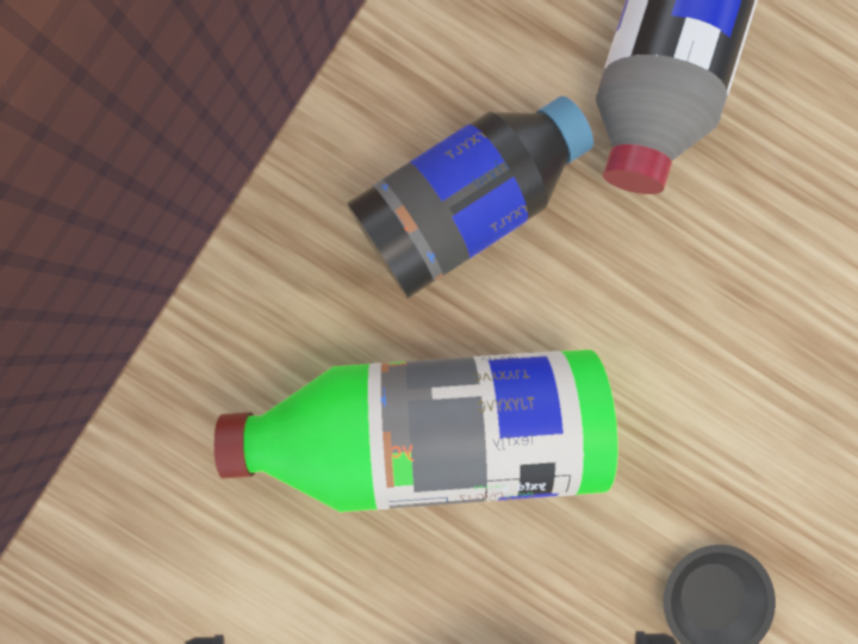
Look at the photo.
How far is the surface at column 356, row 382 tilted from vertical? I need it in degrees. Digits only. 37
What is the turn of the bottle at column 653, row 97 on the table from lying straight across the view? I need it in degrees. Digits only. 72
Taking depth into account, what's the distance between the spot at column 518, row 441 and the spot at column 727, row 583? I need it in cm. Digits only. 16
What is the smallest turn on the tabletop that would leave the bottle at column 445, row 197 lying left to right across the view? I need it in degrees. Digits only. 33
